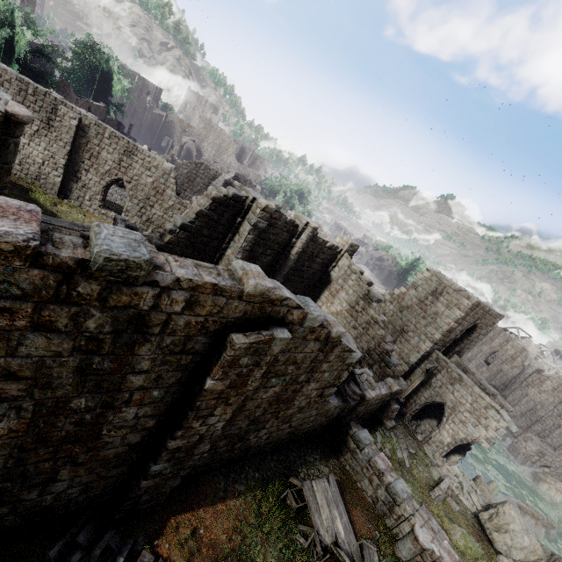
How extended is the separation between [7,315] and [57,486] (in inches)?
194

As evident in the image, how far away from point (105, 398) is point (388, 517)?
12602 mm

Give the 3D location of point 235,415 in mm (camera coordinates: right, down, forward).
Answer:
(-1279, 3813, 7949)

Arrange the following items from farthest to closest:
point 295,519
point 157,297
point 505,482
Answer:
point 505,482
point 295,519
point 157,297

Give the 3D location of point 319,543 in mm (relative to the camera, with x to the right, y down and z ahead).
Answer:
(1214, 8358, 8930)

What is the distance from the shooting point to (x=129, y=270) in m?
3.61

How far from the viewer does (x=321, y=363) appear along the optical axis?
8766 millimetres

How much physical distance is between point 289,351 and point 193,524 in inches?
234

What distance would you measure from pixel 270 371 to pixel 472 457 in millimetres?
32721

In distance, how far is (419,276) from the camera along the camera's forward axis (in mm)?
22031

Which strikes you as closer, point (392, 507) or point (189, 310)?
point (189, 310)

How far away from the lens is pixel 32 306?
3350mm

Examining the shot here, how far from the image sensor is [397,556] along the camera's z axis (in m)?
10.6

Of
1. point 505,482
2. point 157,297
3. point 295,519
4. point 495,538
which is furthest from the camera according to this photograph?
point 505,482

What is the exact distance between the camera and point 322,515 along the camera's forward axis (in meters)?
9.84

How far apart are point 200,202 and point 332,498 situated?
13778 mm

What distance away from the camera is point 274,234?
56.1 feet

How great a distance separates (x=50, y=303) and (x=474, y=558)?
62.3 ft

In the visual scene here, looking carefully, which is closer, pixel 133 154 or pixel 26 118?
pixel 26 118

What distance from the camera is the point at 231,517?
28.8 feet

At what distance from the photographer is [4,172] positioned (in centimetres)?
609

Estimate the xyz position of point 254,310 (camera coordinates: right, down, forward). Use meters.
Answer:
(-0.52, 0.57, 5.47)

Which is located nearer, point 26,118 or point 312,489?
point 26,118
